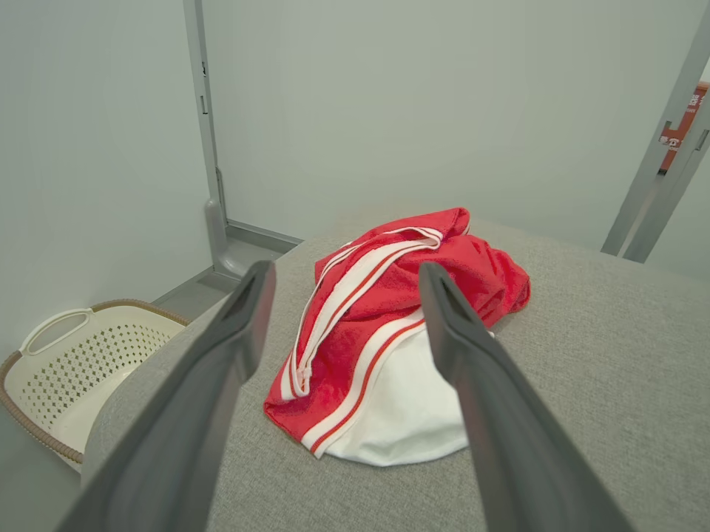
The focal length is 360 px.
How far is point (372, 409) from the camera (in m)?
0.230
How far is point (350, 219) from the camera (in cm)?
53.6
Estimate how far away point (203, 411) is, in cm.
6.4
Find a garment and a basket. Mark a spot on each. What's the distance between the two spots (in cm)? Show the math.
Garment: at (360, 401), depth ≈ 23.6 cm
Basket: at (58, 381), depth ≈ 58.8 cm
Offset across the image ≈ 49.3 cm
Depth offset = 58.8 - 23.6 = 35.2 cm
Total distance = √(offset across the image² + depth offset²) = √(49.3² + 35.2²) = 60.6 cm
